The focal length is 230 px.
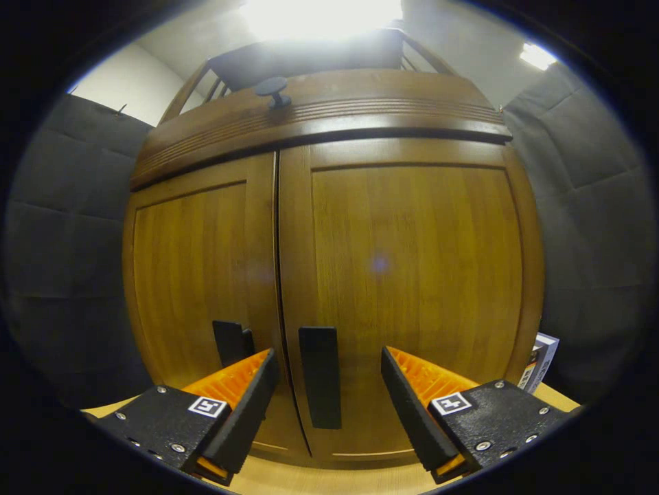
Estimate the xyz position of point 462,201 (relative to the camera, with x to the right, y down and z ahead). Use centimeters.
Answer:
(12.5, -5.0, 17.7)

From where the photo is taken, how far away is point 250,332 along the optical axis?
19.5cm

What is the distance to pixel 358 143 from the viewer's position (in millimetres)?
199

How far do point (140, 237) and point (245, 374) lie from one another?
29.0cm

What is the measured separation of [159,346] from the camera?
8.75 inches

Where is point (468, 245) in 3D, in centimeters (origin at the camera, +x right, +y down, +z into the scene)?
(12.7, -0.3, 17.3)

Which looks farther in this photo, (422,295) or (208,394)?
(422,295)

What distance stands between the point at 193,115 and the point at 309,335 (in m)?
0.40

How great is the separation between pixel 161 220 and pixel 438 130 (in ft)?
1.19

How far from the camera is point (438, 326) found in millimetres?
173

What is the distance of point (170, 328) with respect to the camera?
0.22 meters

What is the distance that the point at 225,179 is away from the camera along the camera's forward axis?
221mm

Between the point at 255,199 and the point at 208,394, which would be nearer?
the point at 208,394

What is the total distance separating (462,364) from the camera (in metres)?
0.16

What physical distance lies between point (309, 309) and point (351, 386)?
102 millimetres

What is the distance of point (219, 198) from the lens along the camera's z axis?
220 mm

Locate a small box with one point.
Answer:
[540, 361]
